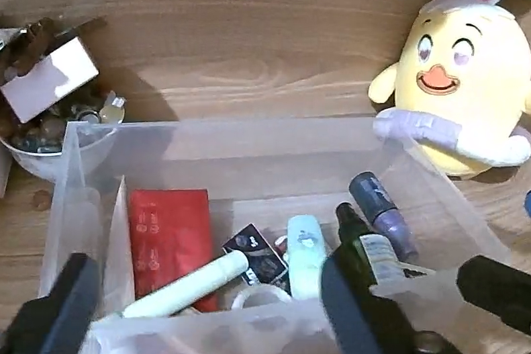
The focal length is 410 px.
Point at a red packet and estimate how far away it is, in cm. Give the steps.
Position in the image: (168, 222)
Edges: (131, 245), (211, 238)
Size in pixels = √((211 − 131)² + (245 − 238)²) = 80 px
True size ≈ 5.3 cm
Depth = focal length × true size ÷ size in pixels = 410 × 5.3 ÷ 80 = 27.2 cm
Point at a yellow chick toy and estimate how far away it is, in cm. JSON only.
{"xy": [462, 89], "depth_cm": 31.9}
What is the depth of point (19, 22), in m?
0.326
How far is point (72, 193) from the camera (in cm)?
24.4
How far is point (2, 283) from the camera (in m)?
0.251
